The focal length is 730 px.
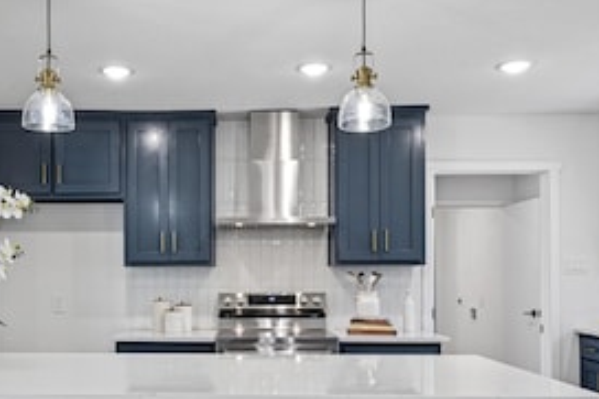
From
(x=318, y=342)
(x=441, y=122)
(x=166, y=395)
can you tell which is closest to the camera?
(x=166, y=395)

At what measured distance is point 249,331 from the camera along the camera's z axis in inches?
181

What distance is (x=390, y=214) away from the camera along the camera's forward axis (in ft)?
15.8

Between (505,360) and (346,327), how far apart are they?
145cm

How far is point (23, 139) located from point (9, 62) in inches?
41.4

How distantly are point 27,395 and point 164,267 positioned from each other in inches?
119

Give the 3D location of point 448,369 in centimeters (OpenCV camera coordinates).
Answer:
(50, 59, 252)

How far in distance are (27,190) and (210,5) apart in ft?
7.26

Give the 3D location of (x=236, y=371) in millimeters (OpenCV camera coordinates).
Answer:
(-210, 571, 2364)

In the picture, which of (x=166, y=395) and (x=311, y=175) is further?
(x=311, y=175)

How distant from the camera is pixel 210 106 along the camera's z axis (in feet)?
15.4

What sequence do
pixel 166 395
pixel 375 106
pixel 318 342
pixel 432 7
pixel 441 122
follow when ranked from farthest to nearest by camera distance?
pixel 441 122
pixel 318 342
pixel 432 7
pixel 375 106
pixel 166 395

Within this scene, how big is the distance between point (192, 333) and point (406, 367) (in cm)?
230

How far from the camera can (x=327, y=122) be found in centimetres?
489

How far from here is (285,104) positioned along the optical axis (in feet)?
15.4

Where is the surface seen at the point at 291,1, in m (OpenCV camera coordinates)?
(-0.05, -0.77, 3.01)

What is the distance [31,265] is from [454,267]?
3242 millimetres

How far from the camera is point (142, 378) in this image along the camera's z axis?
7.07ft

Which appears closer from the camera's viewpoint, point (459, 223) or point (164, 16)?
point (164, 16)

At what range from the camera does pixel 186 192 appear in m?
4.71

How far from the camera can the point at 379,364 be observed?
8.63ft

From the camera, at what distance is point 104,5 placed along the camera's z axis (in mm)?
2979
